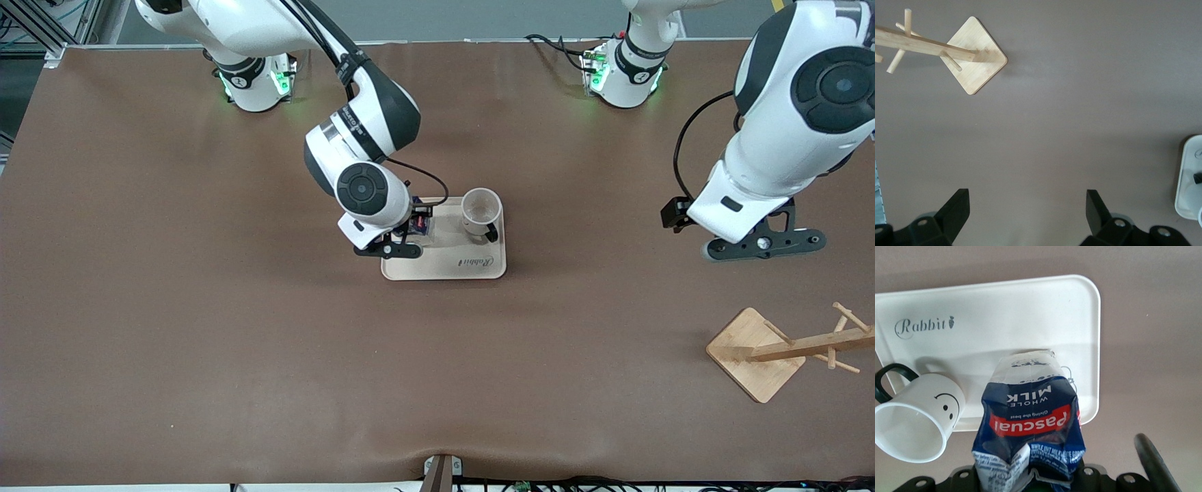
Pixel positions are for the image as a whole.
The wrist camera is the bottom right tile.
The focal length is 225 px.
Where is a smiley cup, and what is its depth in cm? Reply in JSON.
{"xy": [914, 416], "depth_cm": 31.9}
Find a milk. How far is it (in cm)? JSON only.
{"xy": [1028, 424], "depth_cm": 11.8}
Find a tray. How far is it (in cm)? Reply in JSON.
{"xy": [1004, 316], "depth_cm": 29.1}
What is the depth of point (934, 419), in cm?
26.8
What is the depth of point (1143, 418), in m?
0.360
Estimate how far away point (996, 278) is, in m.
0.274
